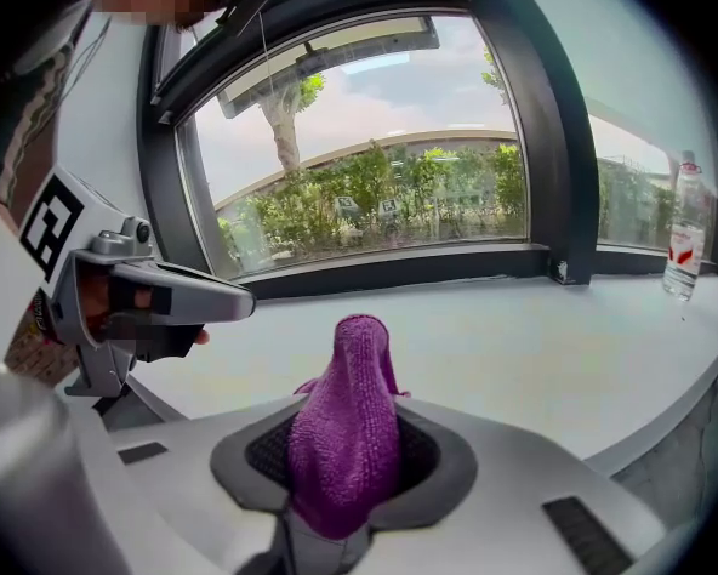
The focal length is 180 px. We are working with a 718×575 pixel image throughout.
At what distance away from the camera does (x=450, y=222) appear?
0.346 metres

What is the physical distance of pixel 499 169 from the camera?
28.4 centimetres

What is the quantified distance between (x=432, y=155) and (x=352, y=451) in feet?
1.422

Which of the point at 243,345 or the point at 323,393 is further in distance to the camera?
the point at 243,345

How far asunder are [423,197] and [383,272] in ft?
0.586

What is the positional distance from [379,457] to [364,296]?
0.268 m

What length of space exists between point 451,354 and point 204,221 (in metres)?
0.699

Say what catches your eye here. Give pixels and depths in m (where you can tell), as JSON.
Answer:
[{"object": "bottle", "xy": [685, 245]}, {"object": "cloth", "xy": [351, 421], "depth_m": 0.063}]

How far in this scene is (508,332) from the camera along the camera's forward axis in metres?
0.167

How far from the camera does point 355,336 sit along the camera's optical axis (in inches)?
3.60

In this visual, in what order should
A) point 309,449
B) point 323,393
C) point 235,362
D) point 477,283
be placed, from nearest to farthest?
point 309,449
point 323,393
point 235,362
point 477,283

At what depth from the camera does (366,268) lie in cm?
32.2

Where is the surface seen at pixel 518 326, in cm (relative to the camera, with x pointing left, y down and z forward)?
(-18.2, 4.1, 17.0)

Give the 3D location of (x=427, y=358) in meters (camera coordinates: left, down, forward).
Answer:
(-0.067, 0.068, 0.165)

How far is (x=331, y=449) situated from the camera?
5.5cm

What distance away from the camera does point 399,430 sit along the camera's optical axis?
0.064 metres

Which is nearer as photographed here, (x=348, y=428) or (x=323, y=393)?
(x=348, y=428)

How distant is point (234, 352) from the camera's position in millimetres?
230
